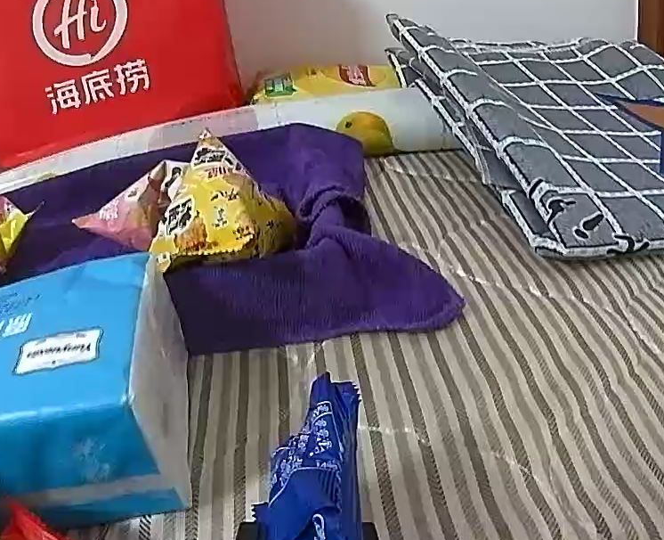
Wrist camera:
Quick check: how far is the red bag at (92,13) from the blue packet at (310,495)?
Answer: Roughly 431 mm.
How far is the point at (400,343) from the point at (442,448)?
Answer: Roughly 59 mm.
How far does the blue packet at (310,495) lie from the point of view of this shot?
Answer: Roughly 101 mm.
